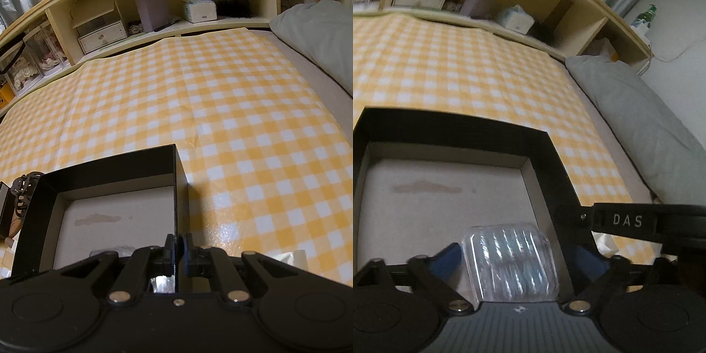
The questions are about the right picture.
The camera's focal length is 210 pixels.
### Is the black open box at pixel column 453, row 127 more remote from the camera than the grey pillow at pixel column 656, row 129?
no

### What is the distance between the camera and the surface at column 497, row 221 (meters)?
roughly 0.198 meters

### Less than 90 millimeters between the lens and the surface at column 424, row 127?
no

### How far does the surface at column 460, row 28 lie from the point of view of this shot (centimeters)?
roughly 42.6 centimeters

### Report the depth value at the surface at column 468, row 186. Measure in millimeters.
roughly 203 millimeters

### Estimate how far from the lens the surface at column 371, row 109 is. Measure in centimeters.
roughly 12.8 centimeters

